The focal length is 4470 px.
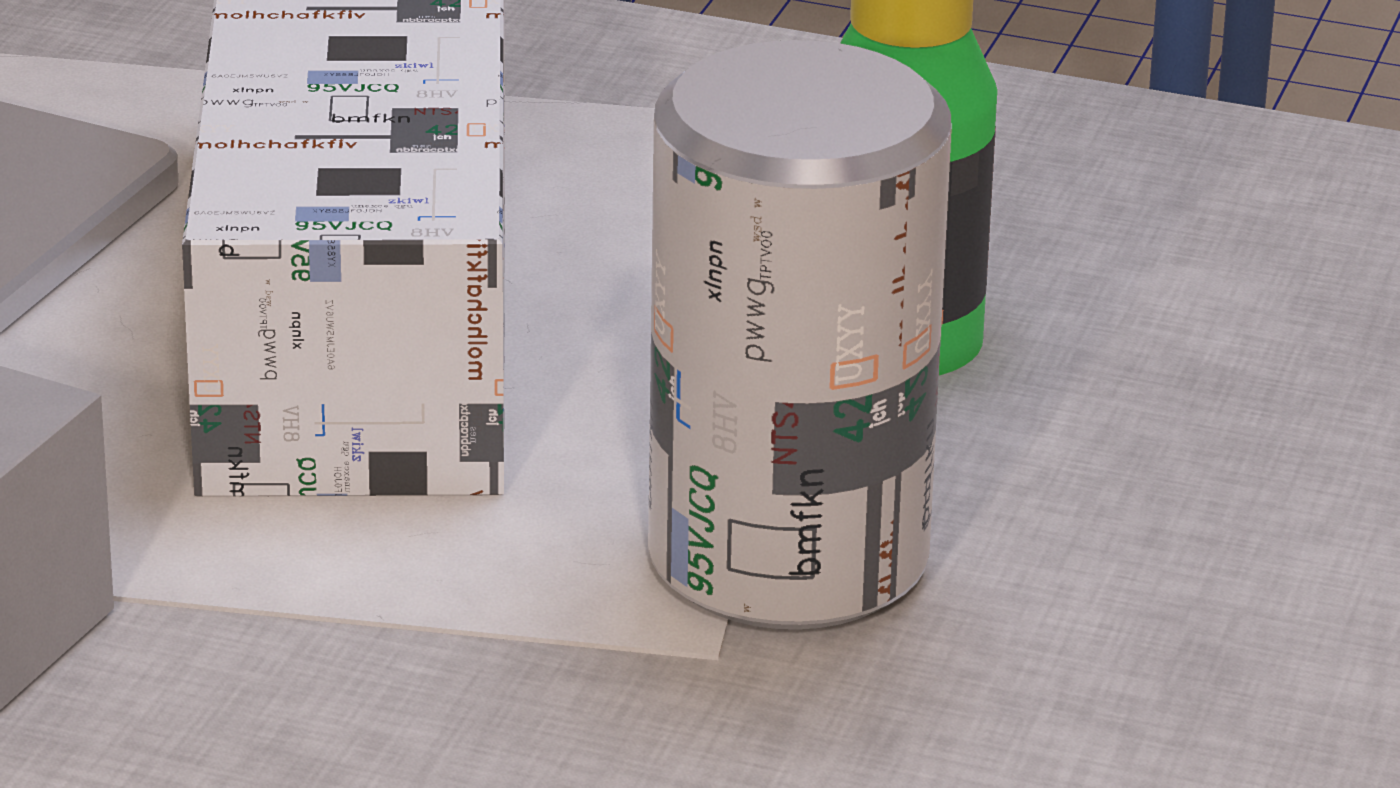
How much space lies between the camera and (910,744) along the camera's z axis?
99.0cm

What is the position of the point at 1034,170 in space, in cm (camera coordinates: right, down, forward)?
(9.2, -6.1, 122.5)

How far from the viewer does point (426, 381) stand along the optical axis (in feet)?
3.46

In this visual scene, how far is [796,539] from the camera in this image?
3.310 feet

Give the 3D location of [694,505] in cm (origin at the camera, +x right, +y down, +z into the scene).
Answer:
(-0.1, 2.5, 101.5)

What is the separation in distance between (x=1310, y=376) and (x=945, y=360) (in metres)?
0.09

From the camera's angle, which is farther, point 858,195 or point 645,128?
point 645,128

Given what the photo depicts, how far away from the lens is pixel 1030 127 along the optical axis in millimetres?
1247

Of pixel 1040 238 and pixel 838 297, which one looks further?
pixel 1040 238

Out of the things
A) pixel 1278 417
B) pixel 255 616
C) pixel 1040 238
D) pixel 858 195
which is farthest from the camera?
pixel 1040 238

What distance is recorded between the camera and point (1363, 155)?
1235 mm

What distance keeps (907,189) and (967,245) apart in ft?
0.47

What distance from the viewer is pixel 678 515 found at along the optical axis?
102.1 cm

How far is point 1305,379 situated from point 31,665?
33.6 centimetres

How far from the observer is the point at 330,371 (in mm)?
1054

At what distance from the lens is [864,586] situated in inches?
40.19

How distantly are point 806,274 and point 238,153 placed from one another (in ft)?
0.56
